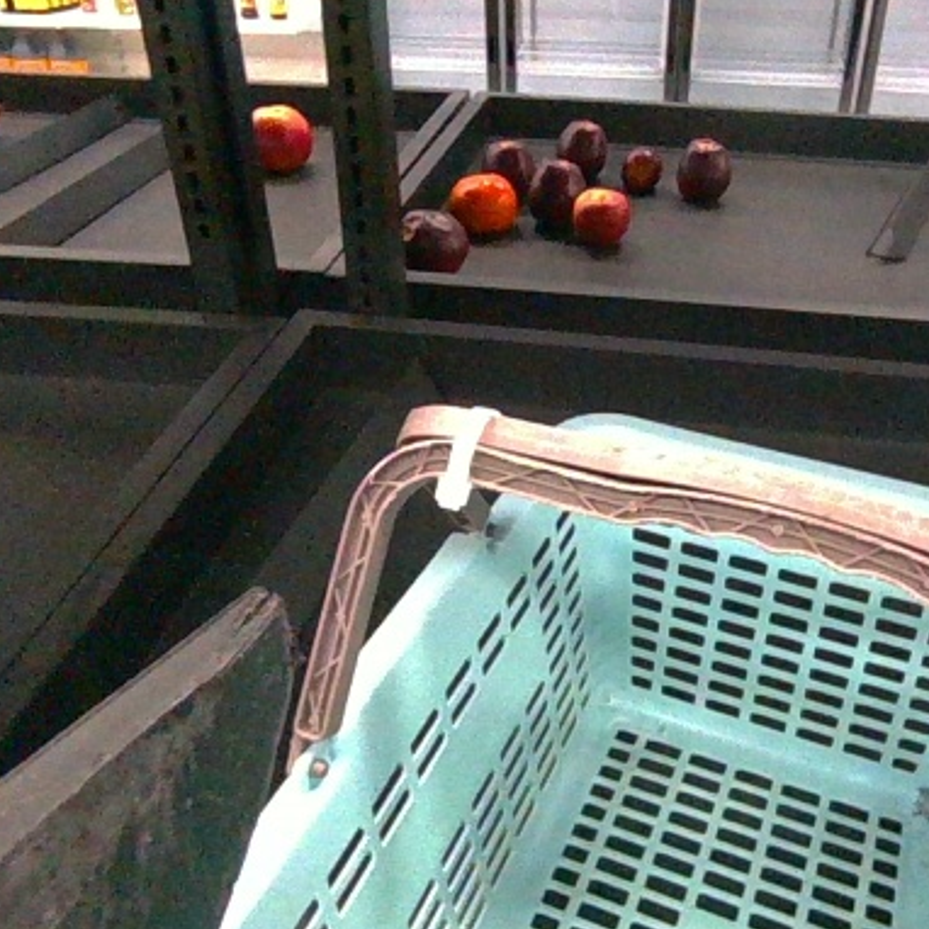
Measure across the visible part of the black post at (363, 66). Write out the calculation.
Physical size ≈ 5.0 cm
Edge pixels: (330, 69), (390, 65)
Size in the image = sqrt((390 - 330)^2 + (69 - 65)^2) = 60 px
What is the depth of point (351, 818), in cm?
35.8
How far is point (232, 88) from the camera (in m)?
0.85
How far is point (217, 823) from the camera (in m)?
0.08
